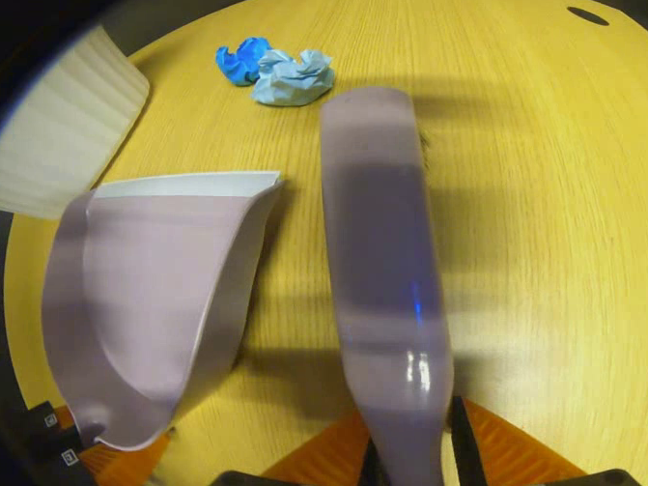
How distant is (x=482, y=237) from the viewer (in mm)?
130

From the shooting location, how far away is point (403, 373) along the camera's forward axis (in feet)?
0.27

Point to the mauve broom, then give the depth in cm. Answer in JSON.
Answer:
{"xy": [380, 263], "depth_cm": 9.0}

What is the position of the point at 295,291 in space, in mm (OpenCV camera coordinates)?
(-14, 26, 151)

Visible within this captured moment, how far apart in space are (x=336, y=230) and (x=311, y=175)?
0.259 feet

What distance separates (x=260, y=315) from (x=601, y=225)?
18.8cm

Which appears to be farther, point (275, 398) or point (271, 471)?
point (275, 398)

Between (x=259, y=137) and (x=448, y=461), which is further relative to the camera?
(x=259, y=137)

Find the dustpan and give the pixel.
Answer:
[154,291]

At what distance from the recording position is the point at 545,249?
0.12 meters

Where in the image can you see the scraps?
[276,70]

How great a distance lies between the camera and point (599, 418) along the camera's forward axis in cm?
8.4

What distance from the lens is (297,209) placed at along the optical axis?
0.16 metres

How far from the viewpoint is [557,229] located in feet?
0.39

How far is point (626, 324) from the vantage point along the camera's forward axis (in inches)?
3.69

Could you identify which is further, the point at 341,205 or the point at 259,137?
the point at 259,137

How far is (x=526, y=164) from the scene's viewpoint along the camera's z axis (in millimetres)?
132

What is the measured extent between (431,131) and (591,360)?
16.3cm

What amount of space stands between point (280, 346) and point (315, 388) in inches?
1.16

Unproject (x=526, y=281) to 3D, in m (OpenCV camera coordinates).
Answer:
(0.093, 0.018, 0.118)
